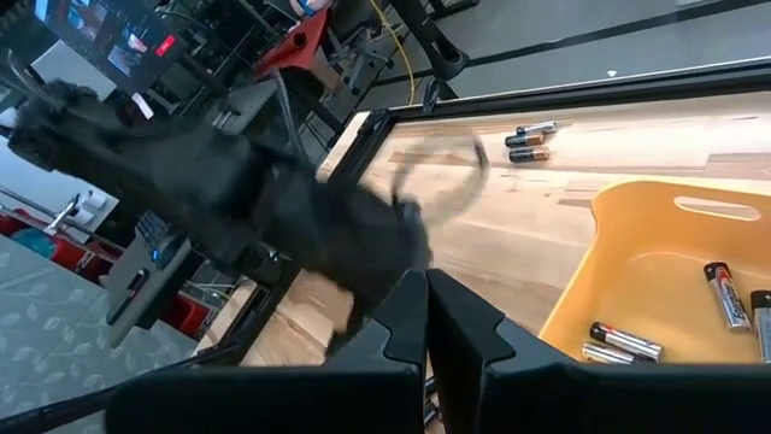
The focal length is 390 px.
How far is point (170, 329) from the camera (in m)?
2.058
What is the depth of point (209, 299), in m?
2.652
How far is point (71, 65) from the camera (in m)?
2.431
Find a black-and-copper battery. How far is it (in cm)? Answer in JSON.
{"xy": [521, 154], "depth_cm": 48.7}
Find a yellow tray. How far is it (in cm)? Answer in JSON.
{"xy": [639, 289], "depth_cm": 31.8}
